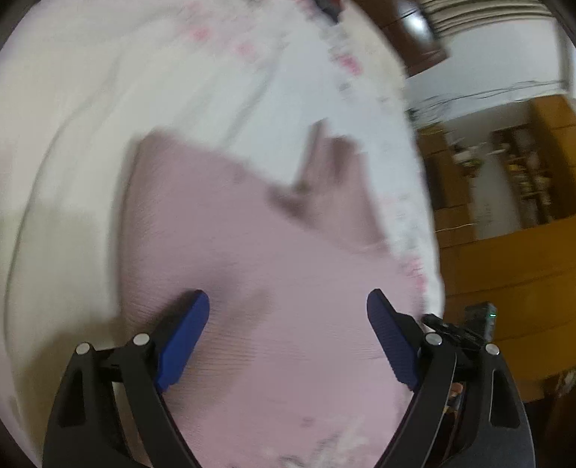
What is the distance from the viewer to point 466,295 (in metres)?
1.20

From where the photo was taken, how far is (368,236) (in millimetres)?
287

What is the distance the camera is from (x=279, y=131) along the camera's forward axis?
19.5cm

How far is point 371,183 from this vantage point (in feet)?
1.10

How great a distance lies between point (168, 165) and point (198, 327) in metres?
0.09

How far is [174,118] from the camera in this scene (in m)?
0.12

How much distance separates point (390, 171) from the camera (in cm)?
42.0

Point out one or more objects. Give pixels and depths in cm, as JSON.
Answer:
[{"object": "white bedsheet", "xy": [138, 82], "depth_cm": 9.5}, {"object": "plain pale-pink garment", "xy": [257, 272], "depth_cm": 14.5}]

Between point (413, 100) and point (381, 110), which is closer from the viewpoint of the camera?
point (381, 110)

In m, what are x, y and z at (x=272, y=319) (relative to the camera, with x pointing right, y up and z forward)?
(-0.010, -0.057, 0.146)

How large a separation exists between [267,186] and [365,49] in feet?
3.07

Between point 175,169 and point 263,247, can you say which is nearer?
point 175,169

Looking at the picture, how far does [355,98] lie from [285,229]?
365mm

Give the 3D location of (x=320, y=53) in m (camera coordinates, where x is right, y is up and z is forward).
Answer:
(0.060, 0.333, 0.325)

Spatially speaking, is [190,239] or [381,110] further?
[381,110]

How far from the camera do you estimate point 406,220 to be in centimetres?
42.3

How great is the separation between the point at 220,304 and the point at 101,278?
0.07m

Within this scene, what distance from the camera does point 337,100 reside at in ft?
1.05
